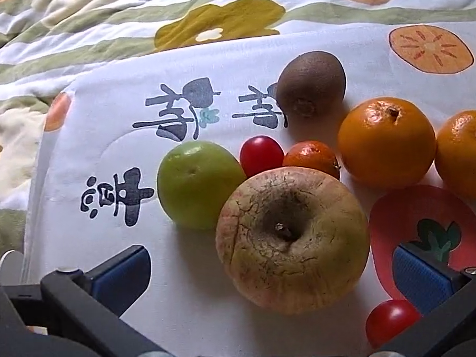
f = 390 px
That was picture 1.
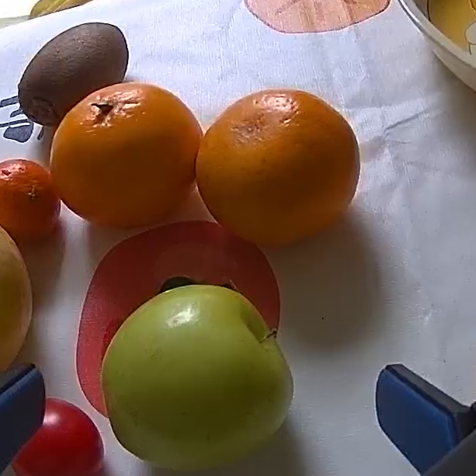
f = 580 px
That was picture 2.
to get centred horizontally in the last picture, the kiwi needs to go right.
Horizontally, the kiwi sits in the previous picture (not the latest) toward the right.
